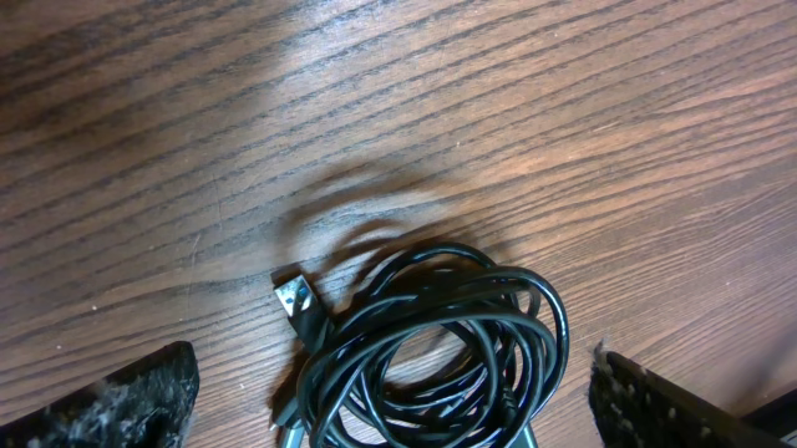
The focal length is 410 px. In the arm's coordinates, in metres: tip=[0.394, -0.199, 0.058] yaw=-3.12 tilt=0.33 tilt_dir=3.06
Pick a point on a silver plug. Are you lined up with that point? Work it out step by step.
Silver plug: pixel (293, 295)
Spot straight below the gripper: (339, 235)
Error right in the image ~ -0.019 m
Error up in the image ~ -0.019 m
Image right, in the arm's axes = (cos(yaw), sin(yaw)) = (cos(-3.12), sin(-3.12)) = (-1.000, -0.022)
Image up, in the arm's axes = (-sin(yaw), cos(yaw)) = (0.022, -1.000)
Move = error right * image right + error up * image up = -0.019 * (-1.000, -0.022) + (-0.019) * (0.022, -1.000) = (0.019, 0.019) m
New position = tip + move = (0.394, -0.199) + (0.019, 0.019) = (0.413, -0.180) m
Length of the move = sqrt(0.019**2 + 0.019**2) = 0.027 m
Lined up (within 0.02 m)? 0.027 >= 0.02, so no
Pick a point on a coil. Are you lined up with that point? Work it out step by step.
Coil: pixel (435, 355)
Spot straight below the gripper: (339, 235)
Error right in the image ~ 0.044 m
Error up in the image ~ -0.078 m
Image right, in the arm's axes = (cos(yaw), sin(yaw)) = (cos(-3.12), sin(-3.12)) = (-1.000, -0.022)
Image up, in the arm's axes = (-sin(yaw), cos(yaw)) = (0.022, -1.000)
Move = error right * image right + error up * image up = 0.044 * (-1.000, -0.022) + (-0.078) * (0.022, -1.000) = (-0.046, 0.077) m
New position = tip + move = (0.394, -0.199) + (-0.046, 0.077) = (0.348, -0.122) m
Length of the move = sqrt((-0.046)**2 + 0.077**2) = 0.090 m
Lined up (within 0.02 m)? 0.090 >= 0.02, so no
